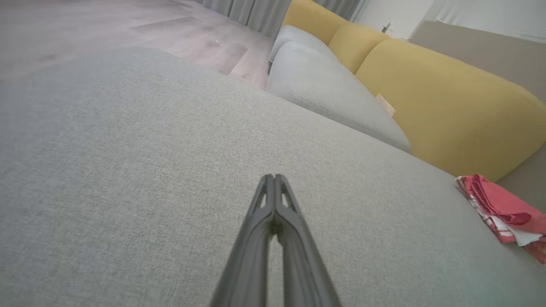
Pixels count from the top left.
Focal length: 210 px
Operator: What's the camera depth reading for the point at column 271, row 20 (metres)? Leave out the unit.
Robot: 3.28
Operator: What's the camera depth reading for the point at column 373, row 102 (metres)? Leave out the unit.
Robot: 0.95
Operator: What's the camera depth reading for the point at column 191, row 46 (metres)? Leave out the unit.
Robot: 1.58
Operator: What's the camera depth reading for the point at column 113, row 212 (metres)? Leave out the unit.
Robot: 0.16
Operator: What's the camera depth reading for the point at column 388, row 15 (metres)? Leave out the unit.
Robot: 2.06
